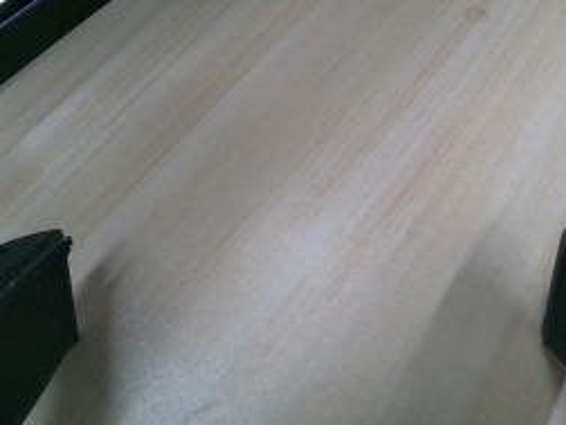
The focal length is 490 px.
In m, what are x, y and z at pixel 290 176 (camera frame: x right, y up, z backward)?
(0.002, 0.008, -0.114)

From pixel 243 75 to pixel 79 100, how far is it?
0.042 metres

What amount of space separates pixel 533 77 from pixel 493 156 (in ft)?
0.099

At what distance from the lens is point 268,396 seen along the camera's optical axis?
9.2 cm

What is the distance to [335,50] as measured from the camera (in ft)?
0.435

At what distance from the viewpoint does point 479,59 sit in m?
0.134

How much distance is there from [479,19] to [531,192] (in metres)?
0.057

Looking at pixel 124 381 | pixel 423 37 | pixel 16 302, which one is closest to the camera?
pixel 16 302

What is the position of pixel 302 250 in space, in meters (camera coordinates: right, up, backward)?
(0.004, -0.008, -0.105)

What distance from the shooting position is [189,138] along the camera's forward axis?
11.7cm

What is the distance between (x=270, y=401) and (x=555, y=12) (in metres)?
0.136

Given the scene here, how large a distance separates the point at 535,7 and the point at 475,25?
21mm

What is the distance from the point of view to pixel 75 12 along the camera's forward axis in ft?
0.419

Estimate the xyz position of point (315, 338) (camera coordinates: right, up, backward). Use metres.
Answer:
(0.006, -0.025, -0.097)

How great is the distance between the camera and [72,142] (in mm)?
114

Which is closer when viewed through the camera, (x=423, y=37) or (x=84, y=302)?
(x=84, y=302)

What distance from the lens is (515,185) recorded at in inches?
4.59

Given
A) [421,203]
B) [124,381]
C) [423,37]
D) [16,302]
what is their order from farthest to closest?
[423,37] → [421,203] → [124,381] → [16,302]

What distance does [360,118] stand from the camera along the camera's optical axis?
12.3cm

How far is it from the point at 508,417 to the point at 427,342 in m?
0.019

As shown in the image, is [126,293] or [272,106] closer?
[126,293]

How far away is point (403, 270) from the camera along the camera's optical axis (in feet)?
0.344
